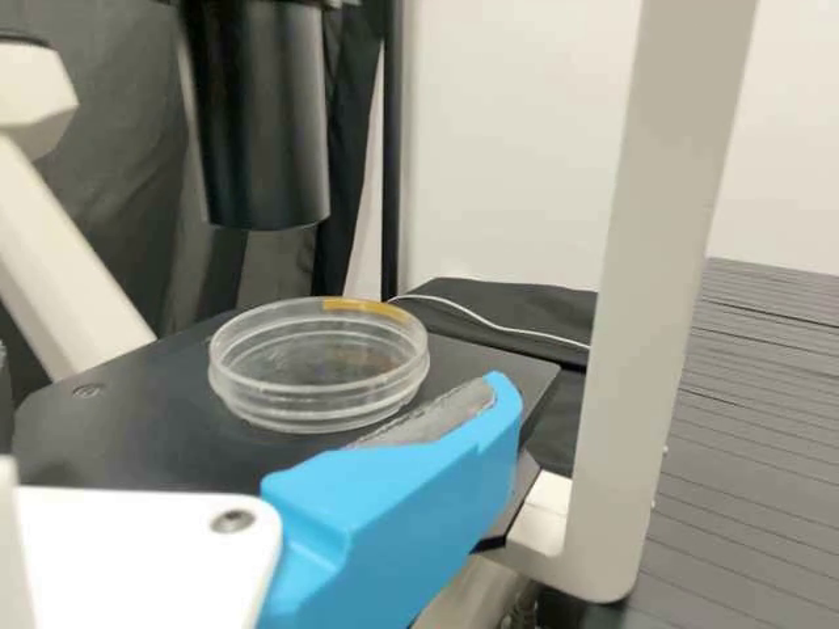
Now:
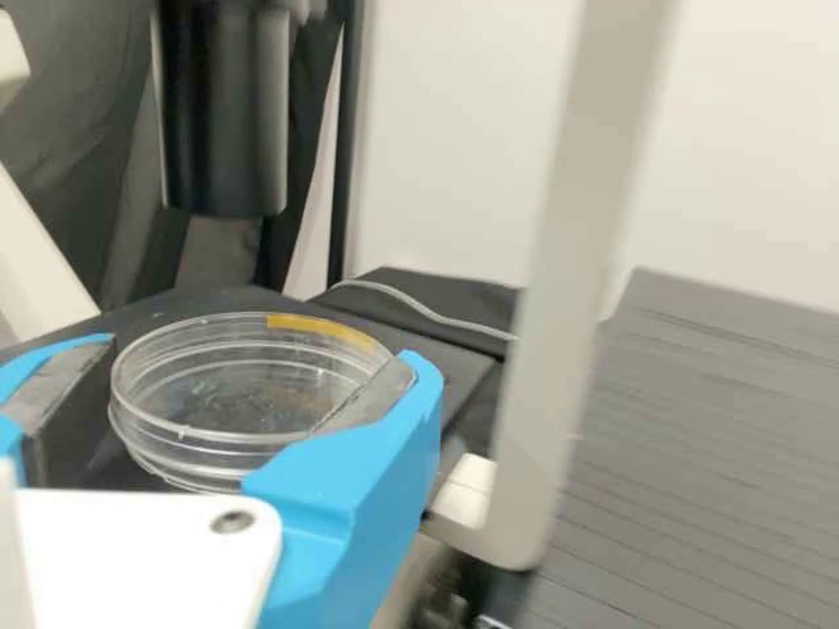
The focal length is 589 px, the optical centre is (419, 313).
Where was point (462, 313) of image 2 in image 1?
[522, 320]
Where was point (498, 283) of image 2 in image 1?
[559, 286]
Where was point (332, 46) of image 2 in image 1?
[373, 60]
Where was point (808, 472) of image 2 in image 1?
out of view
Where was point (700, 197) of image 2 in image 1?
[777, 176]
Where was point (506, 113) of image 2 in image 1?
[556, 107]
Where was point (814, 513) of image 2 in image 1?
out of view
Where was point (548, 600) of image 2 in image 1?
out of view
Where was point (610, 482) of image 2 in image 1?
[707, 497]
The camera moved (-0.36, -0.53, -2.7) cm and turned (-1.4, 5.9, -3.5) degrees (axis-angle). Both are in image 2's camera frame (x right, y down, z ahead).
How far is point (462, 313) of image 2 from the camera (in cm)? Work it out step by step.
In image 1: (522, 320)
Lens distortion: small
With the camera's turn undone = (522, 320) rotated by (1.4, -5.9, 3.5) degrees = (460, 310)
Parallax in y = 310 − 313 = -3 px, too small to triangulate
Estimated depth ≈ 83.8 cm
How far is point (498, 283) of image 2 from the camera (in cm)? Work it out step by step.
In image 1: (559, 286)
Lens distortion: small
With the camera's turn undone = (559, 286) rotated by (1.4, -5.9, 3.5) degrees = (498, 279)
Parallax in y = 279 − 283 = -4 px, too small to triangulate
Estimated depth ≈ 89.8 cm
